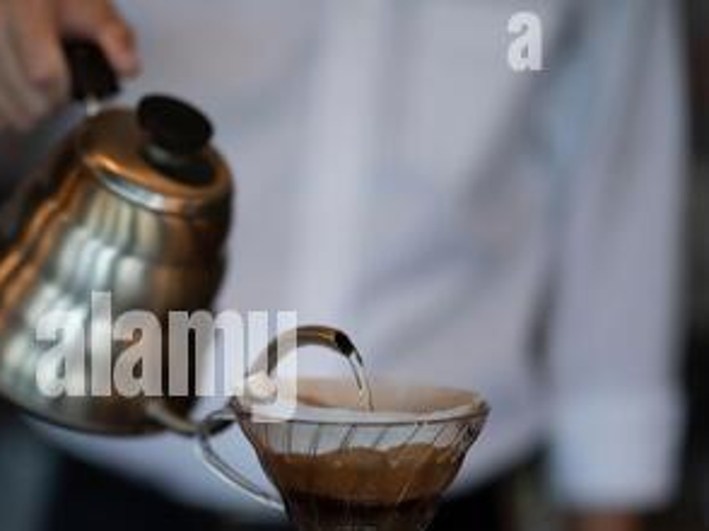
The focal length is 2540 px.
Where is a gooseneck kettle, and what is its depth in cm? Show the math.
Position in the image: (104, 252)
Endpoints: (27, 411), (167, 97)
Size in pixels = sqrt((167 - 27)^2 + (411 - 97)^2) = 344 px
Actual size ≈ 15.8 cm
Distance = focal length * actual size / size in pixels = 2540 * 15.8 / 344 = 116.7 cm
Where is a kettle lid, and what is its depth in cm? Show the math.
Position in the image: (157, 155)
Endpoints: (80, 126), (232, 184)
Size in pixels = sqrt((232 - 80)^2 + (184 - 126)^2) = 163 px
Actual size ≈ 7.4 cm
Distance = focal length * actual size / size in pixels = 2540 * 7.4 / 163 = 115.3 cm
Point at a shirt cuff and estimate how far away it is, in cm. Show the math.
Position in the image: (616, 450)
Endpoints: (551, 476), (683, 418)
Size in pixels = sqrt((683 - 551)^2 + (476 - 418)^2) = 144 px
Actual size ≈ 10.2 cm
Distance = focal length * actual size / size in pixels = 2540 * 10.2 / 144 = 179.9 cm
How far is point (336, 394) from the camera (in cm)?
106.9
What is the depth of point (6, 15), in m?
1.20
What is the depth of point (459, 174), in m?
1.61
